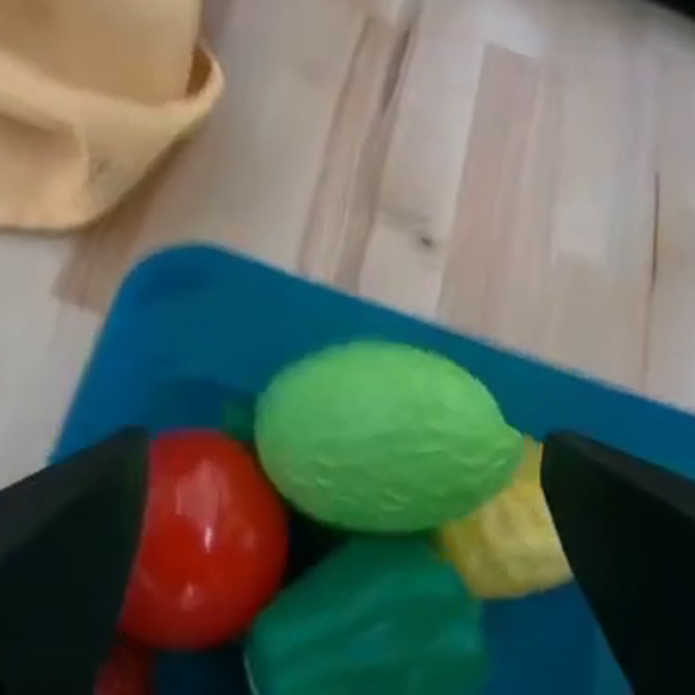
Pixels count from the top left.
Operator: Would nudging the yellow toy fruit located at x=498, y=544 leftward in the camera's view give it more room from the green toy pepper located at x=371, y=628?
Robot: no
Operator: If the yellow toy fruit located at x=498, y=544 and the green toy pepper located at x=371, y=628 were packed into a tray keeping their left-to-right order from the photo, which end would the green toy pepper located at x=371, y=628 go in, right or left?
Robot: left
